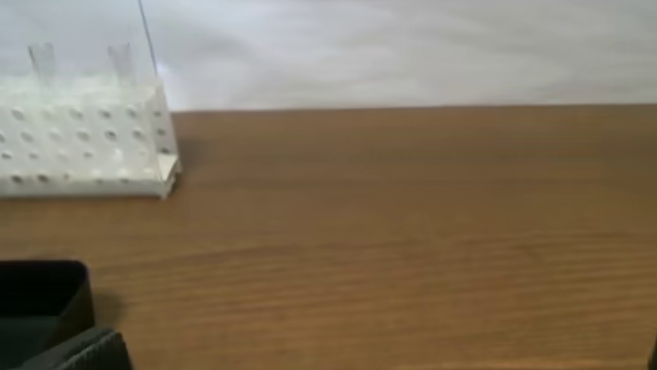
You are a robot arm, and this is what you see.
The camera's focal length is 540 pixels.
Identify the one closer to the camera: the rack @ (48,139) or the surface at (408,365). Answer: the surface at (408,365)
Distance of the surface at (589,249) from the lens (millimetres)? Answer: about 386 mm
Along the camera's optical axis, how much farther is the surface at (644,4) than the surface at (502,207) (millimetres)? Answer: about 118 mm
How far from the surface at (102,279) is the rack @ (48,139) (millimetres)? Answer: about 143 mm
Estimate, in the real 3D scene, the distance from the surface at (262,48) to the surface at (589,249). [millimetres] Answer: about 399 mm
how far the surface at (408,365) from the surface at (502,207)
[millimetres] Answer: about 190 mm
